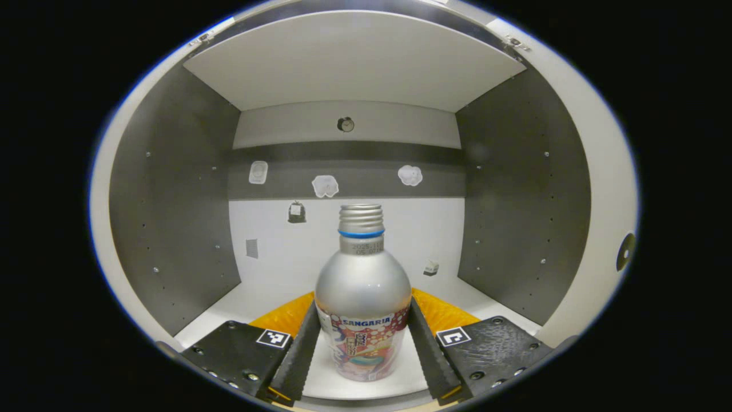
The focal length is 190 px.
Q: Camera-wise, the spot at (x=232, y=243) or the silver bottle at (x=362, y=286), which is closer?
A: silver bottle at (x=362, y=286)
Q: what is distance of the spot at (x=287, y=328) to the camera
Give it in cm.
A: 7.7
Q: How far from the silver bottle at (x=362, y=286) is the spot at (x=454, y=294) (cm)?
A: 30.8
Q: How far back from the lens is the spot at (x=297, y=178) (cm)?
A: 30.2
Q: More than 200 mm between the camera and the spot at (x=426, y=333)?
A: nope
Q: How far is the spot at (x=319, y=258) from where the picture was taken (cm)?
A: 32.0
